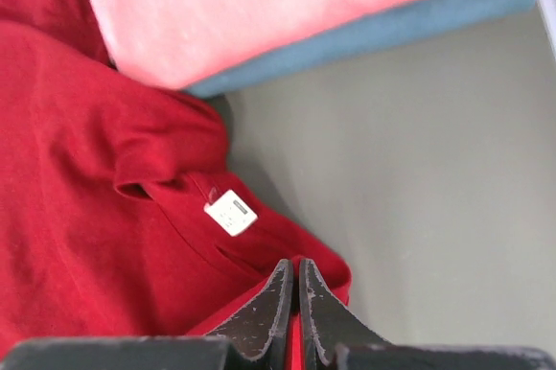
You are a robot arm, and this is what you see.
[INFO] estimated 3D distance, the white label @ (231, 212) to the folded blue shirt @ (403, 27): 141 millimetres
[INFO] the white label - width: 25 millimetres
